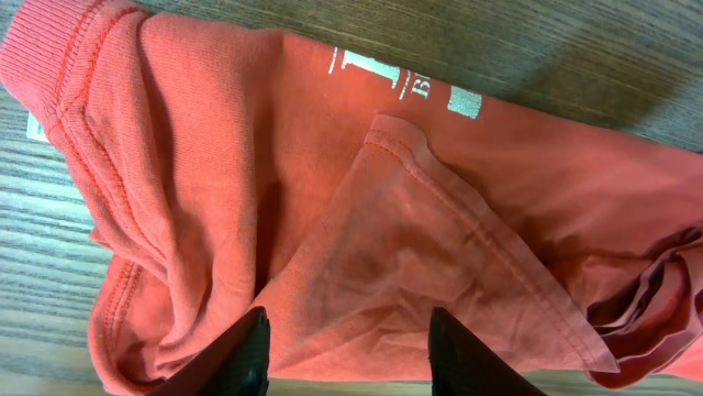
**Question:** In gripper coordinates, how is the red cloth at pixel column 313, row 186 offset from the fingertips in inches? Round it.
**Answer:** left by 1 inch, then up by 0 inches, then forward by 3 inches

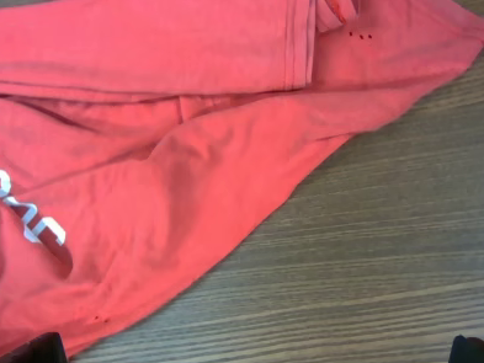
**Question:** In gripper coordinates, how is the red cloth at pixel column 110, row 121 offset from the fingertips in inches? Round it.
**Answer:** left by 5 inches, then up by 0 inches, then forward by 10 inches

